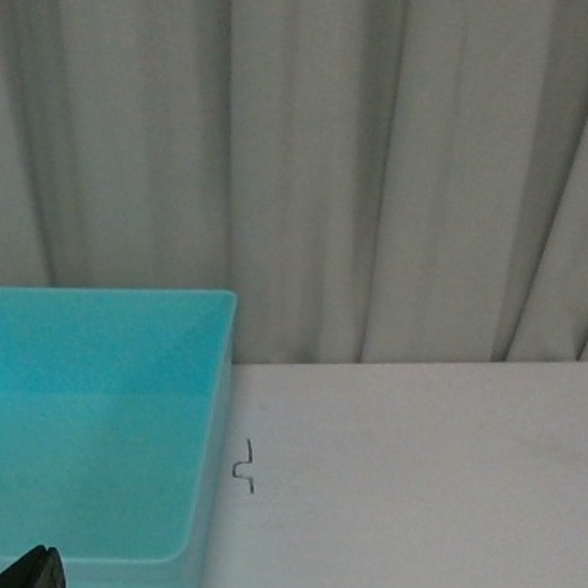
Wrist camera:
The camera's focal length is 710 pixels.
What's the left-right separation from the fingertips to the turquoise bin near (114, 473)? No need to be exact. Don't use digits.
left: thirteen centimetres
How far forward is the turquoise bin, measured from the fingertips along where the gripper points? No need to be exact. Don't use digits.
thirty-five centimetres
